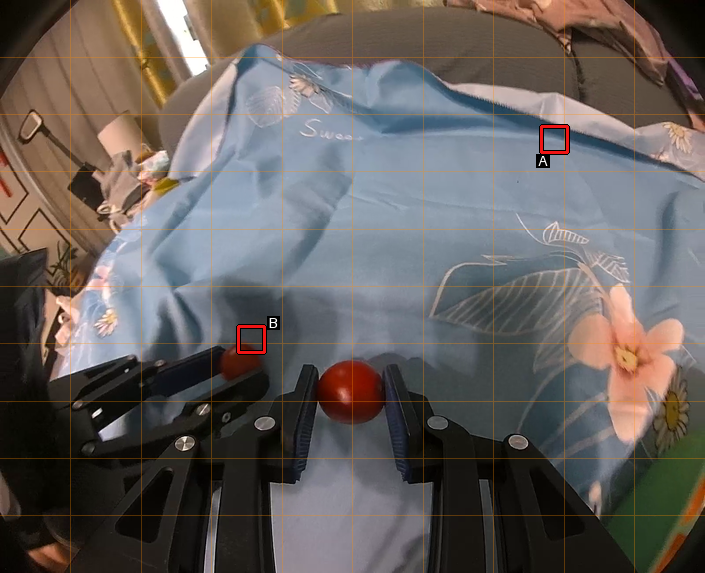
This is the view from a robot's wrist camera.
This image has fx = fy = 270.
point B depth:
0.172m
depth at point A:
0.228m
